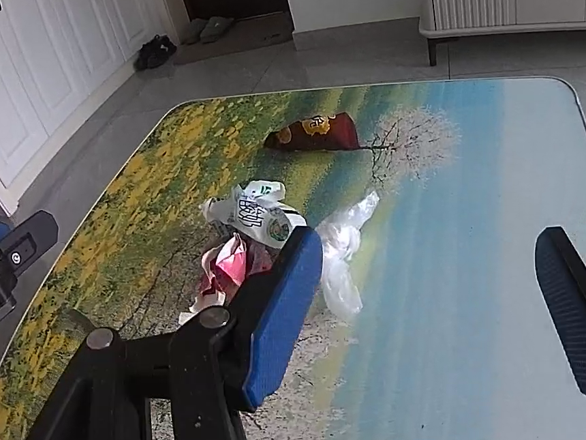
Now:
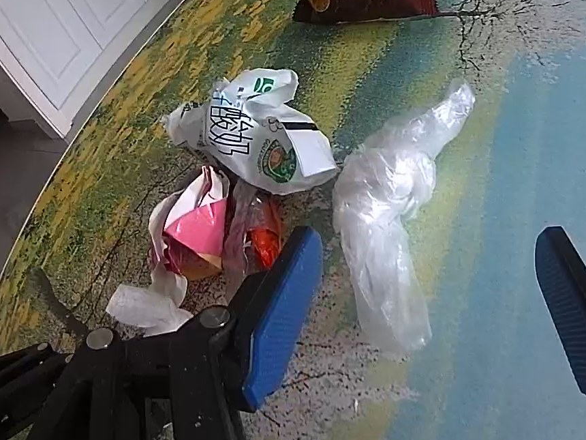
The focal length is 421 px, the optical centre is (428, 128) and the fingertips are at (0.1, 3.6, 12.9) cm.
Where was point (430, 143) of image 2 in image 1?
[357, 220]
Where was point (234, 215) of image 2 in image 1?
[253, 259]
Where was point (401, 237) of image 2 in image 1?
[345, 267]
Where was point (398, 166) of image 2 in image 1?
[341, 231]
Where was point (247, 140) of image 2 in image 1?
[260, 219]
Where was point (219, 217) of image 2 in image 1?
[244, 261]
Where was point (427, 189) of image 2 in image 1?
[356, 245]
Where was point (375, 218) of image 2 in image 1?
[331, 256]
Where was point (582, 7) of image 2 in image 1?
[447, 141]
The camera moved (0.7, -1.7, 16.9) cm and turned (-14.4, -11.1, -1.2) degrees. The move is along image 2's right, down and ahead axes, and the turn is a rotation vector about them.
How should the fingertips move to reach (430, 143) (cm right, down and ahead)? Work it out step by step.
Same point in image 1: (357, 220)
Lens distortion: too large to triangulate
Depth ~ 16.4 cm
Right of the camera = (x - centre x) * depth / focal length = (430 - 428) * 16.4 / 421 = 0.1 cm
Down from the camera = (y - centre y) * depth / focal length = (143 - 128) * 16.4 / 421 = 0.6 cm
Offset = (right, down, depth) - fingertips = (0.1, 0.6, 16.4) - (0.1, 3.6, 12.9) = (0.0, -3.0, 3.5) cm
Between the fingers? no
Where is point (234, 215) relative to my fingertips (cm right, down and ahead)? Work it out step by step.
Same point in image 1: (253, 259)
Lens distortion: too large to triangulate
Depth ~ 16.7 cm
Right of the camera ~ -8.5 cm
Down from the camera ~ 3.8 cm
Offset = (right, down, depth) - fingertips = (-8.5, 3.8, 16.7) - (0.1, 3.6, 12.9) = (-8.6, 0.2, 3.8) cm
Between the fingers? no
